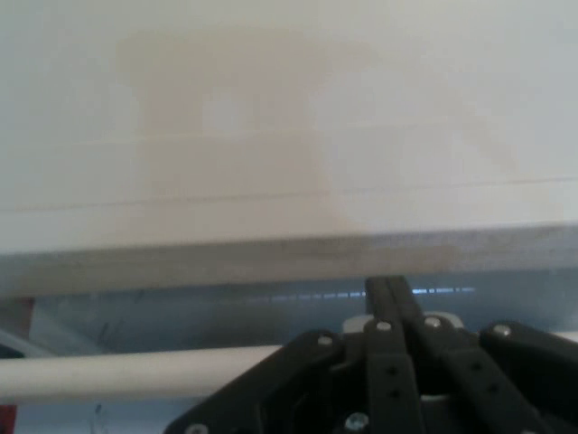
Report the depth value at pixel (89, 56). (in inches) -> 11.1 in.
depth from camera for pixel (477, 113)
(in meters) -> 0.256 m.
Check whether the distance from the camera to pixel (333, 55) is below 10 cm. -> No.
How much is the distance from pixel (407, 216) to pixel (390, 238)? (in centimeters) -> 1.2 cm.
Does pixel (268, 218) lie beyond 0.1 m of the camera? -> Yes.
